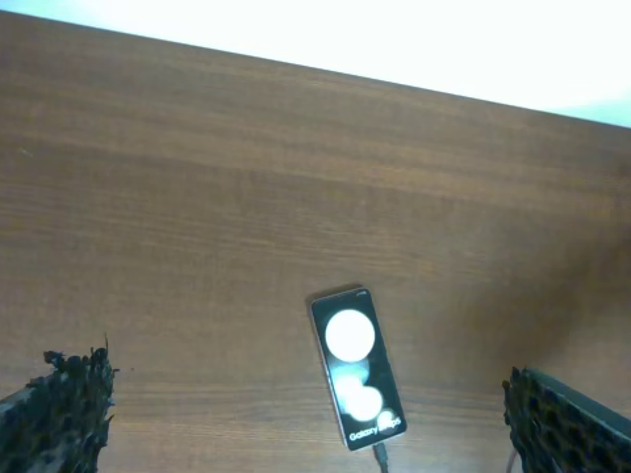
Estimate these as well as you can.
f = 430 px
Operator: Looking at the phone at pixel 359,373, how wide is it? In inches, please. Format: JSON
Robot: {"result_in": 2.7}
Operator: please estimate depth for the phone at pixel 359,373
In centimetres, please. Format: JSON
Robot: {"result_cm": 46.9}
